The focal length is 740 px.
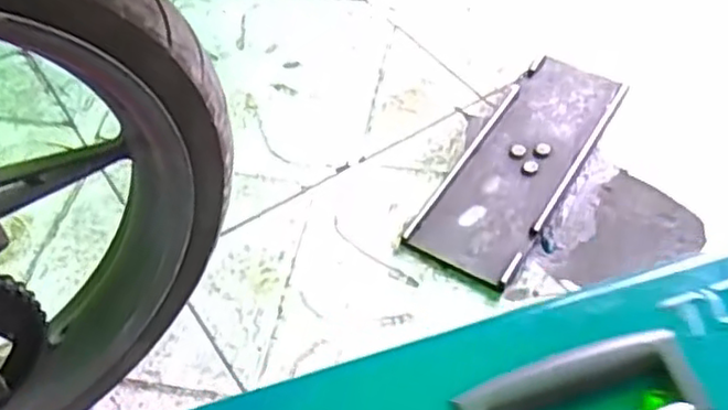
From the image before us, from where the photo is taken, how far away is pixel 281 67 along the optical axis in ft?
3.655

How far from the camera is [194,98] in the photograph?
556 millimetres

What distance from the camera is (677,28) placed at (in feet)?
3.949

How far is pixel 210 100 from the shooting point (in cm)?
57.0

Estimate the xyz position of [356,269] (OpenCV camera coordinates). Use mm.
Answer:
(-8, 76, 879)

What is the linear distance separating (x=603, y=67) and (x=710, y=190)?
26.4cm

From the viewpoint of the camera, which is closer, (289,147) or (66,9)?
(66,9)

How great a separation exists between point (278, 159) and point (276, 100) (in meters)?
0.111

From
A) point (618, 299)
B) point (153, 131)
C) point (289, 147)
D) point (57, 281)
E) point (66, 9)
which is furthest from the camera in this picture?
point (289, 147)

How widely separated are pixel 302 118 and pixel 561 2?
515mm

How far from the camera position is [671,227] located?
0.922 metres

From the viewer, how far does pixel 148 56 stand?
1.647 ft

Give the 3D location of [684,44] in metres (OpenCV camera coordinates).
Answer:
(0.511, -0.256, 1.185)

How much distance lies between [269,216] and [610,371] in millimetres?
558

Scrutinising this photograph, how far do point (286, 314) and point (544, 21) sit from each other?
678 millimetres

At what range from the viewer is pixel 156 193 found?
645 millimetres

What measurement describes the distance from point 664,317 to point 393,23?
2.630 ft

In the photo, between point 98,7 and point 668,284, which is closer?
point 98,7

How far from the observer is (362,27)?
118.0 cm

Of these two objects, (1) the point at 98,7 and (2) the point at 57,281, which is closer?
(1) the point at 98,7

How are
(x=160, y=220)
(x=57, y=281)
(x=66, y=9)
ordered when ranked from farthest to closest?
(x=57, y=281), (x=160, y=220), (x=66, y=9)

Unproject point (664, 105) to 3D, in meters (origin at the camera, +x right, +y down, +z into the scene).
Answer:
(0.428, -0.142, 1.058)

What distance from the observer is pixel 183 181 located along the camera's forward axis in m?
0.608
